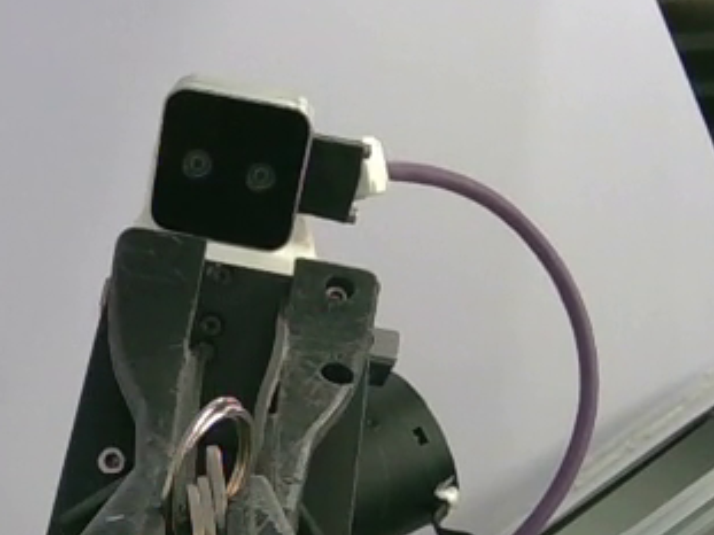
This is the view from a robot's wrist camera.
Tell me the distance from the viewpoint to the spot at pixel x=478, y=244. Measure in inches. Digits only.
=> 35.4
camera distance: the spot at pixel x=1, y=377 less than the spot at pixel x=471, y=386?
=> yes
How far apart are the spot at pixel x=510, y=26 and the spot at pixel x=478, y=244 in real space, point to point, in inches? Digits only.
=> 7.2
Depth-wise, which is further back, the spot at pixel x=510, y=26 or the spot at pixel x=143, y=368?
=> spot at pixel x=510, y=26
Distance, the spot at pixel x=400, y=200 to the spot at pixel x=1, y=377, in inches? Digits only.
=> 14.2
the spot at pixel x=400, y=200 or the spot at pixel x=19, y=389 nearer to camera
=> spot at pixel x=19, y=389
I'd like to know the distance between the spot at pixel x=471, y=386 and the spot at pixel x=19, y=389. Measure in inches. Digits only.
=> 16.2
